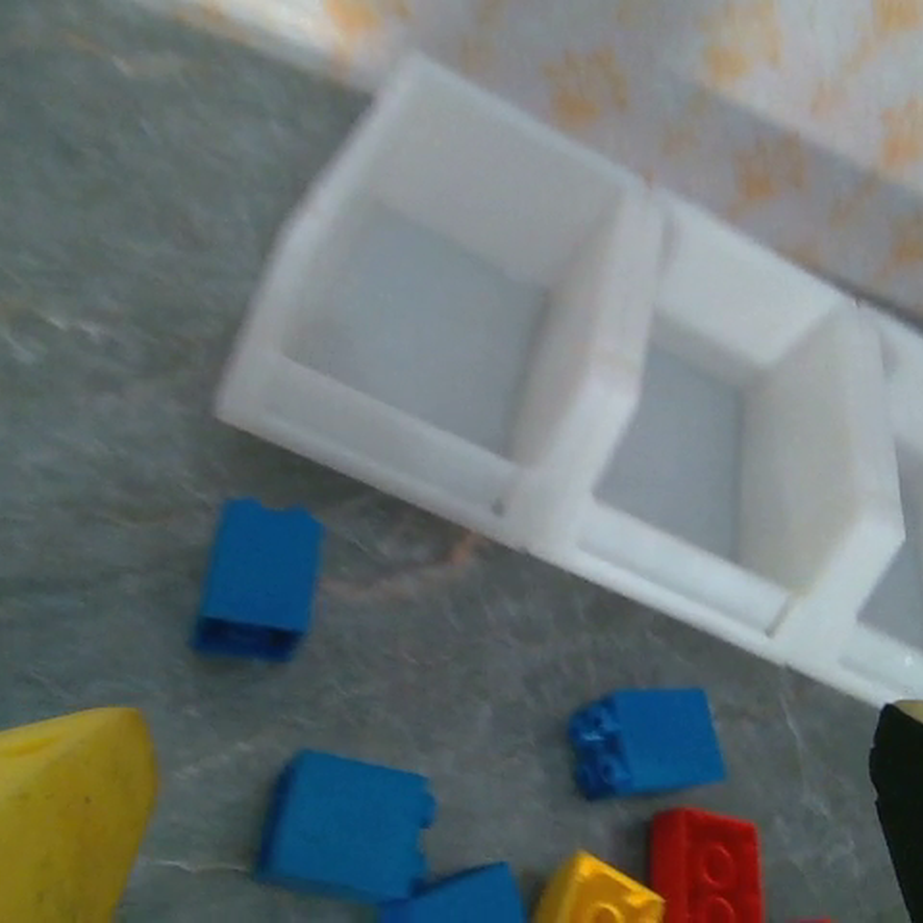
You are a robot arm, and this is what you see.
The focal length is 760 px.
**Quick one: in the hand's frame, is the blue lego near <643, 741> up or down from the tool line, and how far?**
Down by 0.125 m.

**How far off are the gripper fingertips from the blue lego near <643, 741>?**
0.180 m.

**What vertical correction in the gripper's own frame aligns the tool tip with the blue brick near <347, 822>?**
Down by 0.106 m.

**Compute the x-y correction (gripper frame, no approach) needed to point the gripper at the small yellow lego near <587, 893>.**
Right by 0.025 m; down by 0.148 m.

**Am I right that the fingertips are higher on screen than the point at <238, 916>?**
Yes.

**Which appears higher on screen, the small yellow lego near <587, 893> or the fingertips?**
The fingertips.

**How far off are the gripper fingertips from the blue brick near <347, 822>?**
0.135 m.

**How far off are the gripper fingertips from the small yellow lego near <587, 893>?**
0.171 m.

